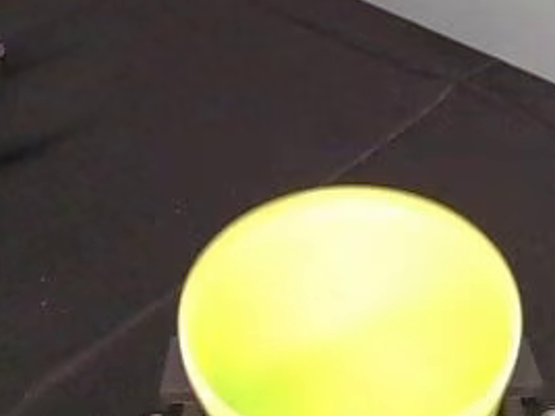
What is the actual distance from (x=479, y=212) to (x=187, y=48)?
23.4 centimetres

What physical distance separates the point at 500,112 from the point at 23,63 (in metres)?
0.308

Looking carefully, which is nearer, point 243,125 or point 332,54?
point 243,125

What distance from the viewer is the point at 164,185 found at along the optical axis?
437 mm

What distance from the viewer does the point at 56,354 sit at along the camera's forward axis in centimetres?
36.2

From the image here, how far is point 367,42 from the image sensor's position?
1.731 feet

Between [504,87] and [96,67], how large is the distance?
10.19 inches

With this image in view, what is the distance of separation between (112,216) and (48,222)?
1.30 inches

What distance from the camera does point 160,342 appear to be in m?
0.362

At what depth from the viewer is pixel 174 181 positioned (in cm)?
44.0

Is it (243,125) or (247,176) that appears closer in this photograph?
(247,176)

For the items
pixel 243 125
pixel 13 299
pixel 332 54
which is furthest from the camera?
pixel 332 54

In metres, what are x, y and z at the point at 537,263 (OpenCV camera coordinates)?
(0.120, 0.025, 0.379)

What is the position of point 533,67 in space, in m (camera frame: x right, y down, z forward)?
(0.262, -0.144, 0.818)

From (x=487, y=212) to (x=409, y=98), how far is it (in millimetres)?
103

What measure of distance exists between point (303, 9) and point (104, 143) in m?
0.184

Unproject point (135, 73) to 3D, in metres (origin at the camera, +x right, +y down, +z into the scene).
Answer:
(-0.091, -0.087, 0.520)

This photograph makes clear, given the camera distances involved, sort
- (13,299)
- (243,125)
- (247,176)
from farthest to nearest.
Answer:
(243,125)
(247,176)
(13,299)

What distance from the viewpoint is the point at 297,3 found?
0.574 m

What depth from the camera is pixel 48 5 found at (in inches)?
23.42

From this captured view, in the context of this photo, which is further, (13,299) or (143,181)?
(143,181)

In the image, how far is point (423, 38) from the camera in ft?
1.730

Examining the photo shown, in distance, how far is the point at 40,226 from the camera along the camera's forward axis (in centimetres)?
42.1
